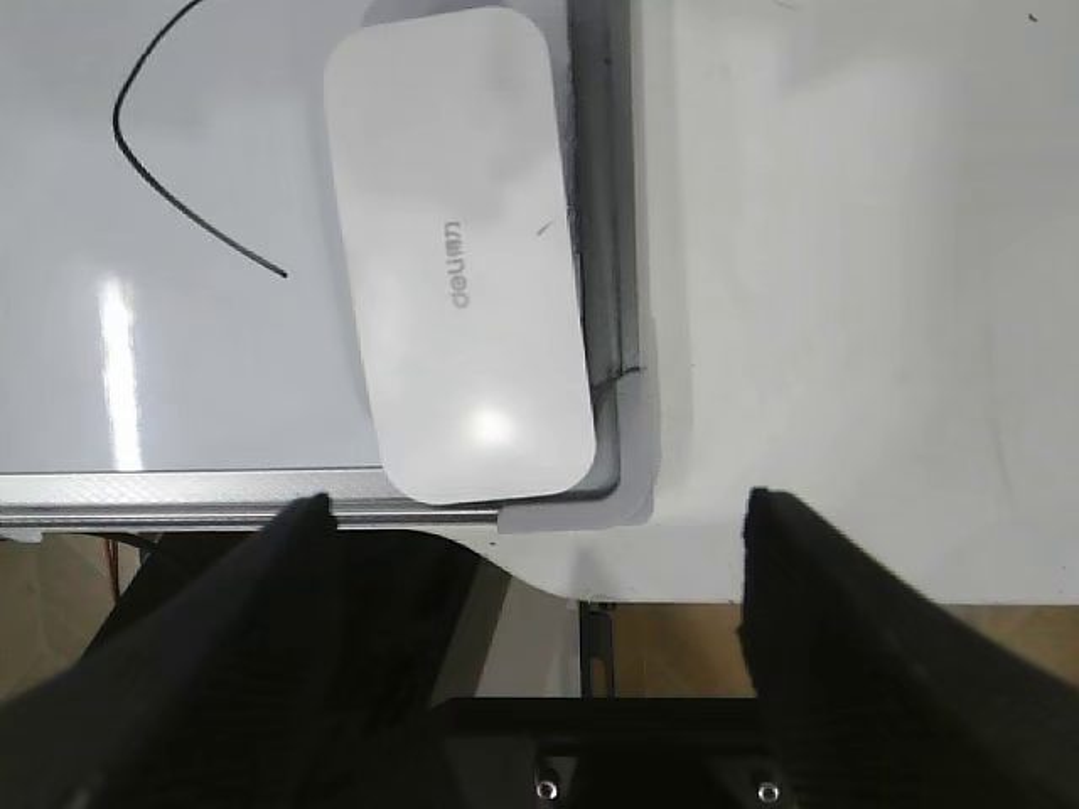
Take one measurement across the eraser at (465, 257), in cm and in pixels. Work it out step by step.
Actual size ≈ 5.9 cm
Edges: (348, 272), (572, 245)
Size in the image = √((572 - 348)² + (272 - 245)²) = 226 px
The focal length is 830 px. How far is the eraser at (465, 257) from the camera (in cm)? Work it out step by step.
Distance from the camera = focal length × actual size / size in the image = 830 × 5.9 / 226 = 21.7 cm
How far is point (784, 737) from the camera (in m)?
0.104
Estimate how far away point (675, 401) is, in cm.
25.1
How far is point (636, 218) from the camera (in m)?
0.243
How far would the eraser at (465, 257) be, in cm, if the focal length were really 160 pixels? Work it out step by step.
Distance from the camera = focal length × actual size / size in the image = 160 × 5.9 / 226 = 4.2 cm
